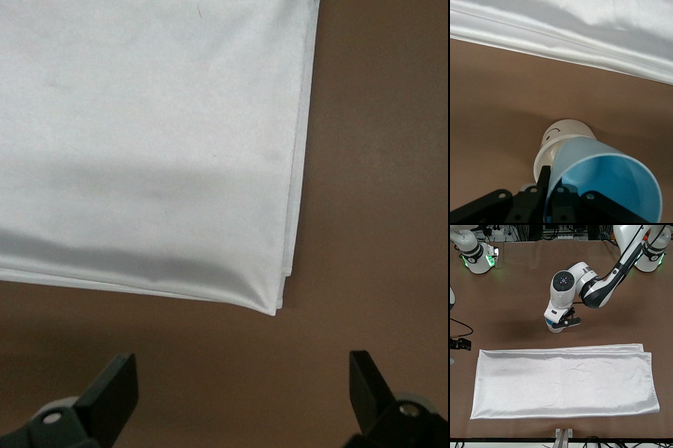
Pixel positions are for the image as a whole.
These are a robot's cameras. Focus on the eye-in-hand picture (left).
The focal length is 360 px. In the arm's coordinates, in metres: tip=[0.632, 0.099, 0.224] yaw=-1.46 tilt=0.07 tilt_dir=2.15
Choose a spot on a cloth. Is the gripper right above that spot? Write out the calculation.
Cloth: pixel (125, 141)
Going straight down, the gripper lands at: (269, 252)
Gap right in the picture ~ -0.148 m
Gap up in the picture ~ 0.115 m
Picture right, in the arm's axes = (cos(yaw), sin(yaw)) = (cos(-1.46), sin(-1.46)) = (0.111, -0.994)
Picture up, in the arm's axes = (-sin(yaw), cos(yaw)) = (0.994, 0.111)
Move = gap right * picture right + gap up * picture up = -0.148 * (0.111, -0.994) + 0.115 * (0.994, 0.111) = (0.098, 0.160) m
New position = tip + move = (0.632, 0.099) + (0.098, 0.160) = (0.730, 0.259) m
Length of the move = sqrt(0.098**2 + 0.160**2) = 0.188 m
Lined up (within 0.02 m)? 0.188 >= 0.02, so no
